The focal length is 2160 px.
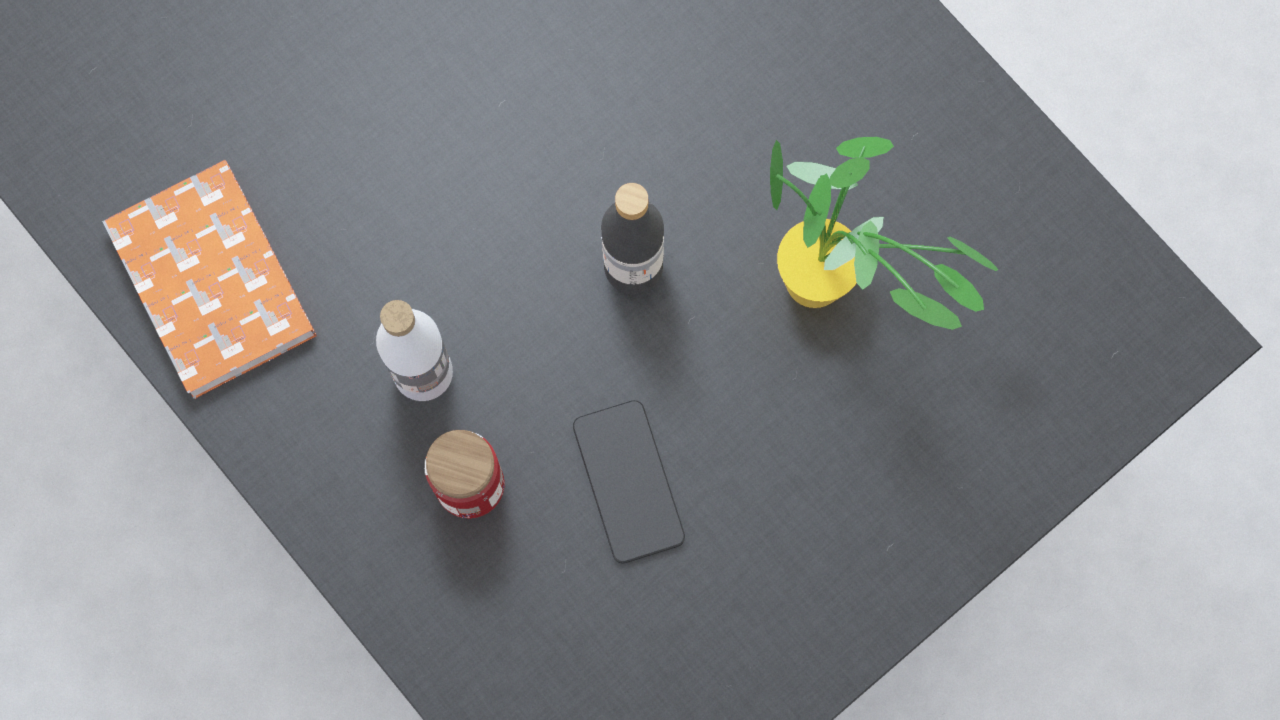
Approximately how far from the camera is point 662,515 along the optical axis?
2128mm

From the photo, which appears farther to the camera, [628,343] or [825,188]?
[628,343]

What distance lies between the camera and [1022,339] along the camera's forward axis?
2174 millimetres

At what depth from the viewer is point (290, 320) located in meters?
2.152

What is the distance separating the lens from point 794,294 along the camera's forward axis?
212.7 cm

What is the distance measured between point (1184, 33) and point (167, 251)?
157.2 cm

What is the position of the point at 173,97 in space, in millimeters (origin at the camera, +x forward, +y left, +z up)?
(2235, 483, 272)

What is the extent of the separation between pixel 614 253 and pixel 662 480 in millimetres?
239

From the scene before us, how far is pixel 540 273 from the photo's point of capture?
219.2 cm

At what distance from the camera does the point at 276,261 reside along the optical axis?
2166 millimetres

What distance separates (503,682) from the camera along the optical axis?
2.100 meters

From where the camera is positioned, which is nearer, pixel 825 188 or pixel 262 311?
pixel 825 188

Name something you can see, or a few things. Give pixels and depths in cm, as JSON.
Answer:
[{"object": "phone", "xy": [628, 481], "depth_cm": 213.6}, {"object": "book", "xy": [209, 279], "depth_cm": 216.2}]

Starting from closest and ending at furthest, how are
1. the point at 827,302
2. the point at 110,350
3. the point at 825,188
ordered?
1. the point at 825,188
2. the point at 827,302
3. the point at 110,350

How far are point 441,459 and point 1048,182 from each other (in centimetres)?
69.0

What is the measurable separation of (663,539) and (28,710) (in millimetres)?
1145

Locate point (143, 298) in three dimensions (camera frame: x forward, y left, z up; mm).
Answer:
(2158, 496, 61)

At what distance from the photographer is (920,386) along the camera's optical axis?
2.164 m
